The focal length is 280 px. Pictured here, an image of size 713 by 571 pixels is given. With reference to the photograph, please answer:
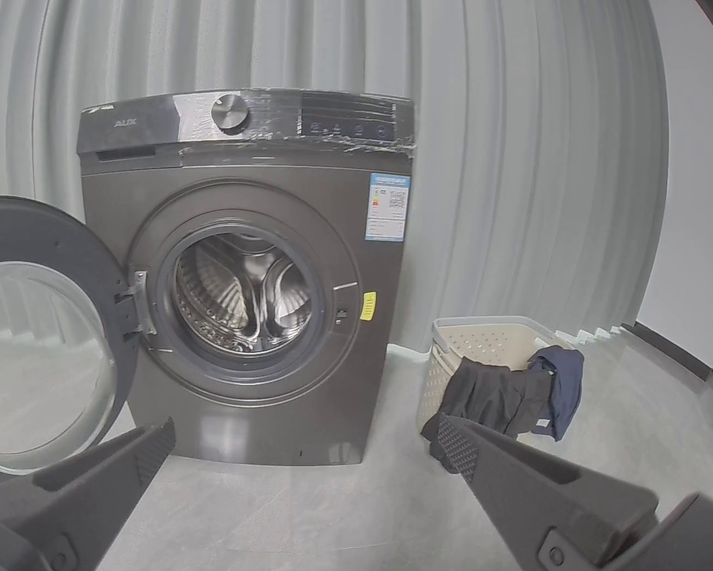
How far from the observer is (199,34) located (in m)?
0.671

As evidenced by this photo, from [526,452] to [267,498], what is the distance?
721mm

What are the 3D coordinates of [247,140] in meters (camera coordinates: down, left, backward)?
(-0.223, 0.158, -0.377)

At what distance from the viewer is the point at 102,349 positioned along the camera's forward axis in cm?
30.1

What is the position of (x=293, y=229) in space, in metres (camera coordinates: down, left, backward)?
(-0.094, 0.103, -0.459)

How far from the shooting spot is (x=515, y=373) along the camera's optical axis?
24.25 inches

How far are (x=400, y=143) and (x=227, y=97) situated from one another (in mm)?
277

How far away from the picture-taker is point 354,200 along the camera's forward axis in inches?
17.77

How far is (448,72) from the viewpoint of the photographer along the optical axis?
89.7 centimetres

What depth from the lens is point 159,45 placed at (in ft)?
2.072

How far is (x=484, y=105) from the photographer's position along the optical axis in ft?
3.188

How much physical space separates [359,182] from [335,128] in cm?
9.3

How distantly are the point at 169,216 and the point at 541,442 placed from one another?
3.957ft

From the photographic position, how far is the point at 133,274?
42.4 centimetres

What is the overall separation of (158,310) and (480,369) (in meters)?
0.670

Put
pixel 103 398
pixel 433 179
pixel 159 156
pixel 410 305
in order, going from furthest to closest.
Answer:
pixel 410 305 → pixel 433 179 → pixel 159 156 → pixel 103 398

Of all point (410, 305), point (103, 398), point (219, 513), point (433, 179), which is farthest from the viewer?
point (410, 305)

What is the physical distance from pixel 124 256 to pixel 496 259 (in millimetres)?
1340

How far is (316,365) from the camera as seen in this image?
1.812ft

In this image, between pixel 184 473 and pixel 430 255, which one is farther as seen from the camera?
pixel 430 255

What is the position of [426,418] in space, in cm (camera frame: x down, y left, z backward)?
(38.9, -21.6, -79.7)

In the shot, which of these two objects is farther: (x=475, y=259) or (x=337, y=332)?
(x=475, y=259)

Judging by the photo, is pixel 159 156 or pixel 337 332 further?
pixel 337 332
